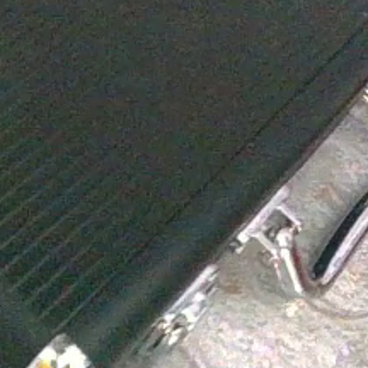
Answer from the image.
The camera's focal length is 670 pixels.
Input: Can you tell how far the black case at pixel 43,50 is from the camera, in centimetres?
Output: Approximately 20.1 centimetres.
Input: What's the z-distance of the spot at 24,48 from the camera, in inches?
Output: Depth: 7.8 inches.
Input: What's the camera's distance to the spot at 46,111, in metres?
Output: It's about 0.191 metres away.
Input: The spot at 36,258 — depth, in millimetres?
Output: I'd estimate 169 millimetres.
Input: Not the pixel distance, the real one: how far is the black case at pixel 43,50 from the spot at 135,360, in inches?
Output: Approximately 4.2 inches.
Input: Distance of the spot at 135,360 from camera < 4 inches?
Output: No
